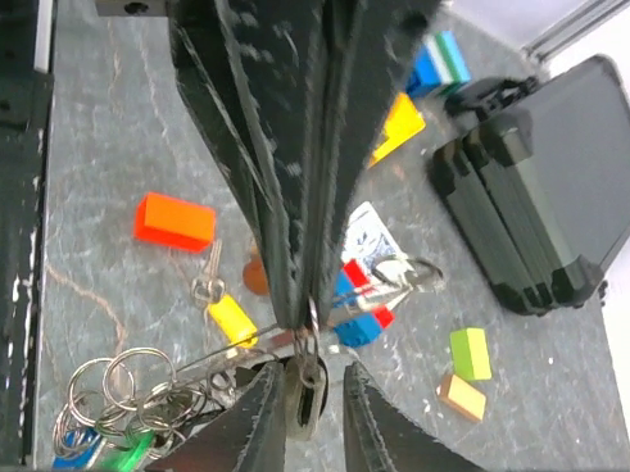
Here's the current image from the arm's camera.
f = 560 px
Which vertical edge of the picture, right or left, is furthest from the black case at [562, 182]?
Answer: left
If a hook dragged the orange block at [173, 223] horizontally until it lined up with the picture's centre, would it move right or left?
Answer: right
